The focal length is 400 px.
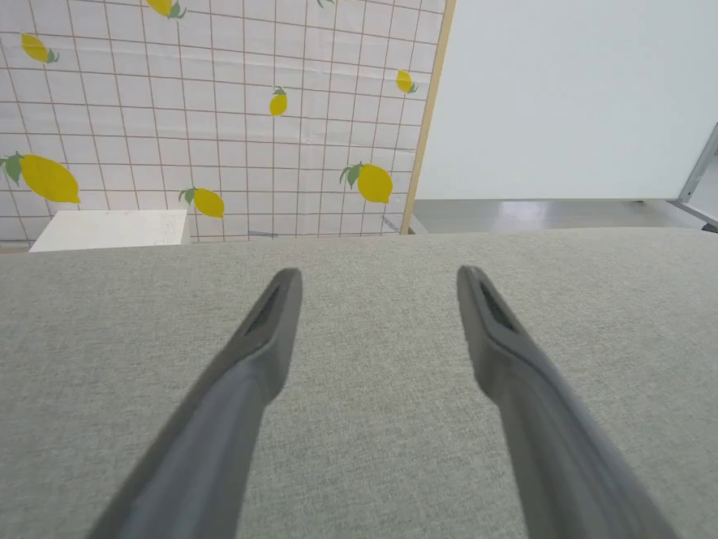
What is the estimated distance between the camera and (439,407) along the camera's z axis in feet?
0.621

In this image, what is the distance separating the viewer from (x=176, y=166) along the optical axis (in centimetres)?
71.6

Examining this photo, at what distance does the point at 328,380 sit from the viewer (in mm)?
196

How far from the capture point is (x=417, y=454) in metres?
0.168

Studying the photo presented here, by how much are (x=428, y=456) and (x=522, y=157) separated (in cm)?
112.3

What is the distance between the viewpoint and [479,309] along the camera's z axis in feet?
0.293

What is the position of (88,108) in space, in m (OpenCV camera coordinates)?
(-0.439, -0.262, 0.624)

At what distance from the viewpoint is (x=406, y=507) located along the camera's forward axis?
150 mm

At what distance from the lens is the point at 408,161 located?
830mm

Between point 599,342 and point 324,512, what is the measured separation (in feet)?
0.649

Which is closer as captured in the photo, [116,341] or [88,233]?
[116,341]

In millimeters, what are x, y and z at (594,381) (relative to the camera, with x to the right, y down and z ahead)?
(131, 62, 217)

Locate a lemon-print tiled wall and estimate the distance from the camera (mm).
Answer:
(131, 96), 630 mm

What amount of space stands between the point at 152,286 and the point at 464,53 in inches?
36.15

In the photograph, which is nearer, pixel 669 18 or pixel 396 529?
pixel 396 529

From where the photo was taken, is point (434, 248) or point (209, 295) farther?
point (434, 248)

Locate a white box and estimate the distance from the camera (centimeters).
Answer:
(110, 228), 68.6 centimeters

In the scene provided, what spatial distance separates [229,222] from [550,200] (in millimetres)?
998

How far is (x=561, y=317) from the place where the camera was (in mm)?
264
